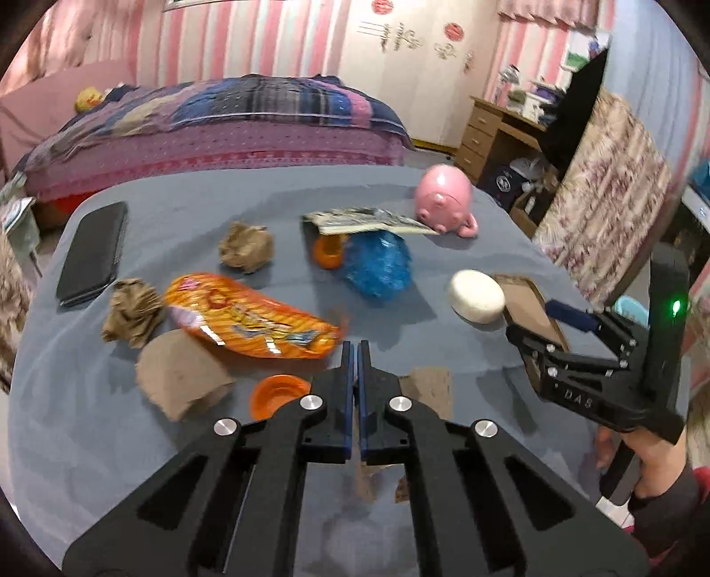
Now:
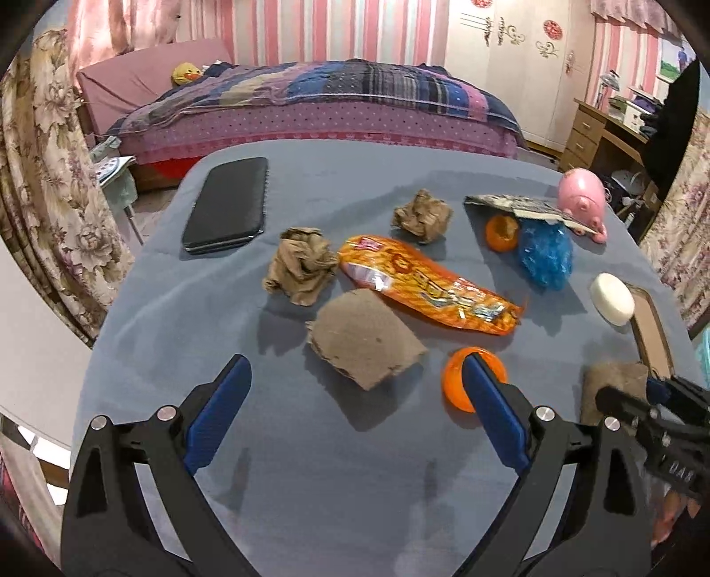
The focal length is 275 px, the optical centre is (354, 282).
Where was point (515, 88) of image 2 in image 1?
[410, 91]
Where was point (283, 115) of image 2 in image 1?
[170, 141]
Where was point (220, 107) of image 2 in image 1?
[112, 138]
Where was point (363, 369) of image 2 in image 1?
[169, 404]
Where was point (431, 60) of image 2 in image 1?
[326, 70]
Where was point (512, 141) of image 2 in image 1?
[398, 144]
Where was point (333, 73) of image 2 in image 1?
[220, 94]
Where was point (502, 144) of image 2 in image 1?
[387, 149]
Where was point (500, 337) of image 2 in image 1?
[316, 361]
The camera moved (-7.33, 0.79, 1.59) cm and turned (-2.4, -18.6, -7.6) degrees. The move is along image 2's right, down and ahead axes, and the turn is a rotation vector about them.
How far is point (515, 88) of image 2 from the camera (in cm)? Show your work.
Match in image 1: (410, 91)
Lens distortion: too large to triangulate
Depth ≈ 169.4 cm
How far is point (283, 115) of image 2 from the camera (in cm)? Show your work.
Match in image 1: (170, 141)
Lens distortion: too large to triangulate
Depth ≈ 95.4 cm
